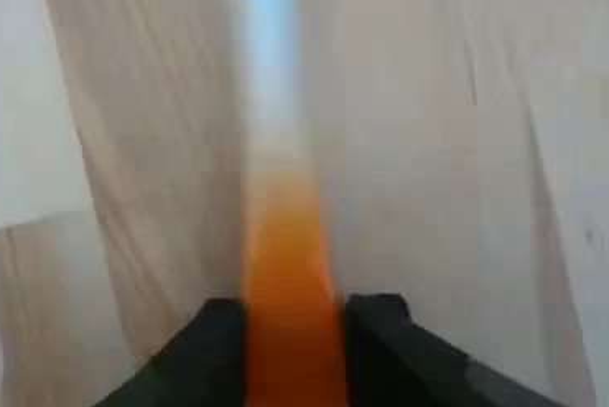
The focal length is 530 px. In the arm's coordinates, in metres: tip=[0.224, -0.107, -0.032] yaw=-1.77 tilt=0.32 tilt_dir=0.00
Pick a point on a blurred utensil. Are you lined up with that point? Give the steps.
Blurred utensil: pixel (293, 345)
Spot straight below the gripper: (287, 321)
Gap right in the image ≈ 0.000 m
Gap up in the image ≈ 0.000 m
Image right, in the arm's axes = (cos(yaw), sin(yaw)) = (cos(-1.77), sin(-1.77)) = (-0.198, -0.980)
Image up, in the arm's axes = (-sin(yaw), cos(yaw)) = (0.980, -0.198)
Move = gap right × image right + gap up × image up = 0.000 × (-0.198, -0.980) + 0.000 × (0.980, -0.198) = (0.000, 0.000) m
Target = tip + move = (0.224, -0.107) + (0.000, 0.000) = (0.224, -0.107) m
Distance to move = √(0.000² + 0.000²) = 0.000 m
Lined up (within 0.02 m)? 0.000 < 0.02, so yes
